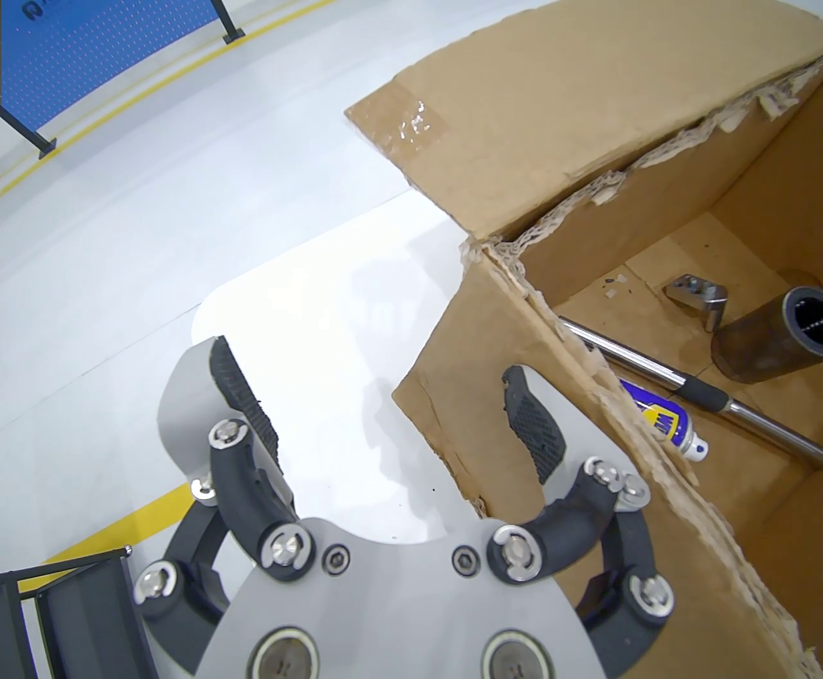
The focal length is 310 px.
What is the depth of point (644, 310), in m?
0.262
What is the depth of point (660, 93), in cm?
13.1
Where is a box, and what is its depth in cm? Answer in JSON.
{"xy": [579, 115], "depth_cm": 13.2}
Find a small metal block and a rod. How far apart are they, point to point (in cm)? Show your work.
Small metal block: pixel (696, 294), depth ≈ 23.7 cm
Rod: pixel (676, 380), depth ≈ 22.7 cm
Offset across the image ≈ 7.4 cm
Depth offset = 23.7 - 22.7 = 1.0 cm
Distance = sqrt(offset across the image^2 + depth offset^2) = sqrt(7.4^2 + 1.0^2) = 7.5 cm
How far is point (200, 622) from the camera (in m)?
0.056
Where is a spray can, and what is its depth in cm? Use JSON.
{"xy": [662, 416], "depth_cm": 18.9}
